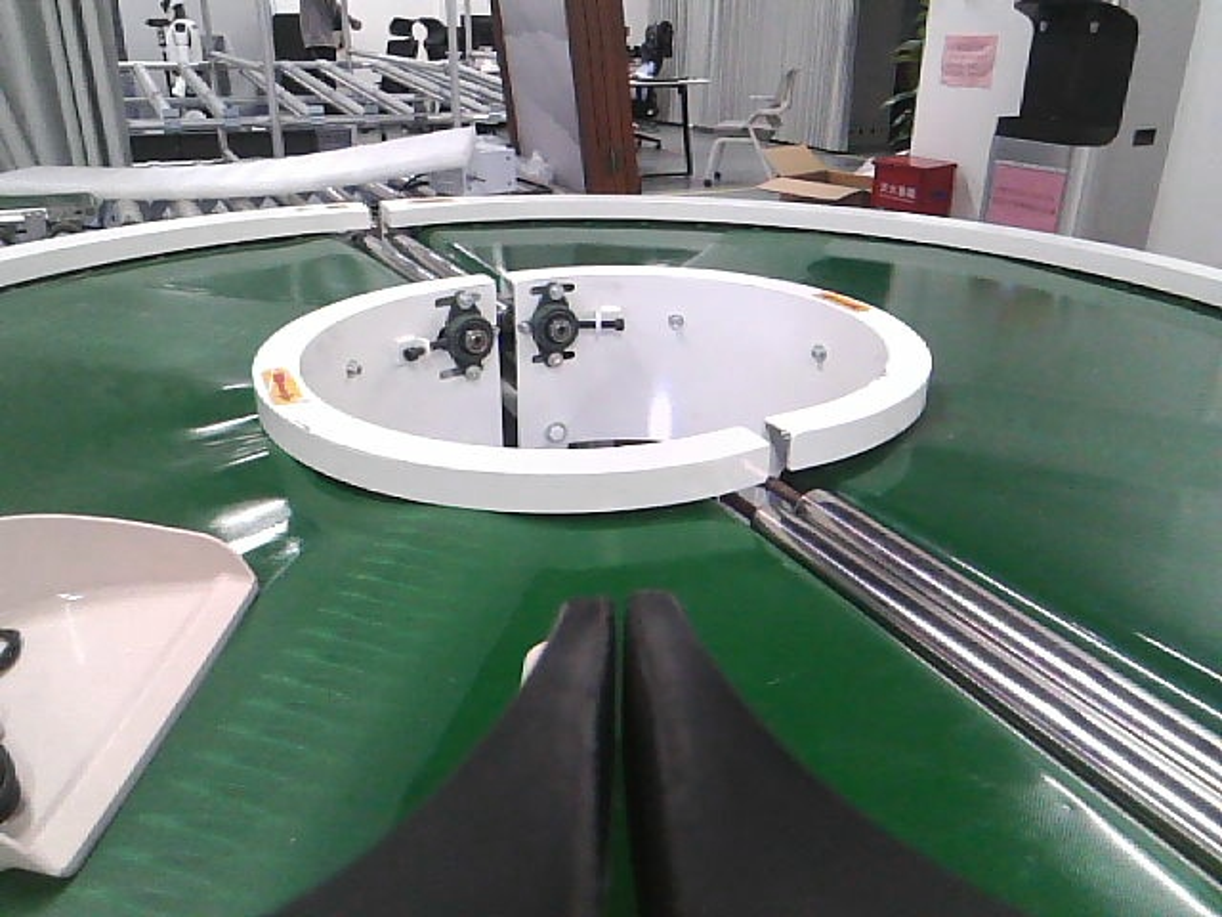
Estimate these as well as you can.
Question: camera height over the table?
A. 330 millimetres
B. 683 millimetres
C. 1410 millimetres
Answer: A.

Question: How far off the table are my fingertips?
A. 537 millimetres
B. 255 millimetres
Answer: B.

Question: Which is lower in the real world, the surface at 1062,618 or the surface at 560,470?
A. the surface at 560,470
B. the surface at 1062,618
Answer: B.

